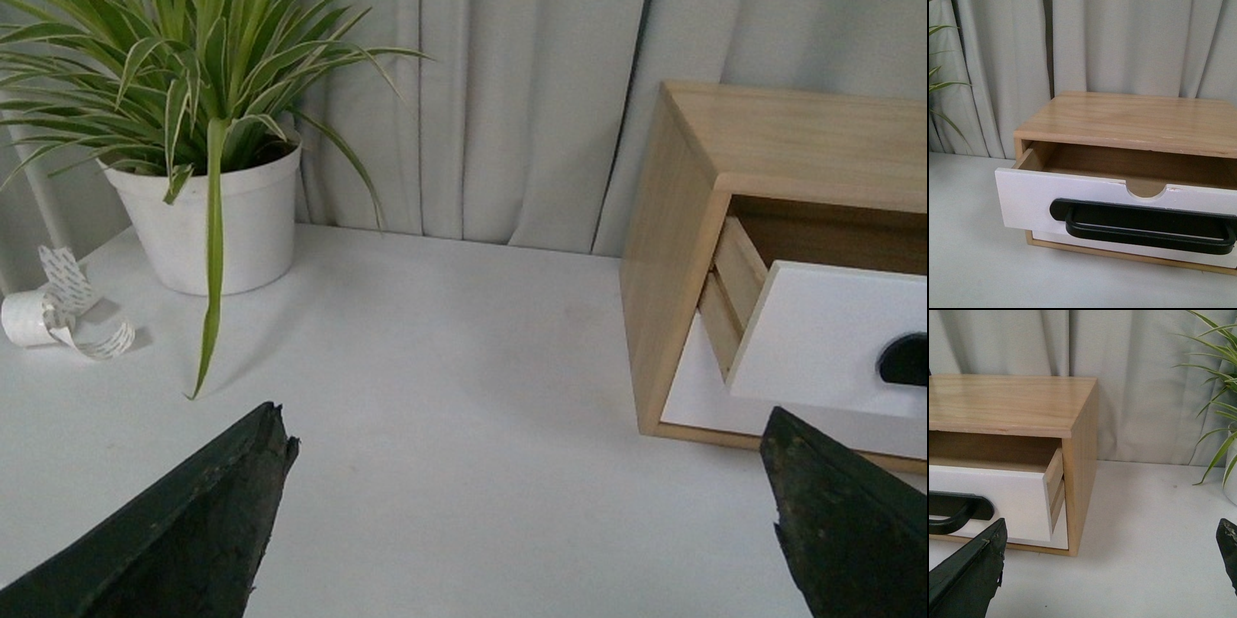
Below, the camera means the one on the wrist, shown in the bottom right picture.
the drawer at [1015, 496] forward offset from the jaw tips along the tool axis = 114 mm
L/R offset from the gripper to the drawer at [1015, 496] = left 73 mm
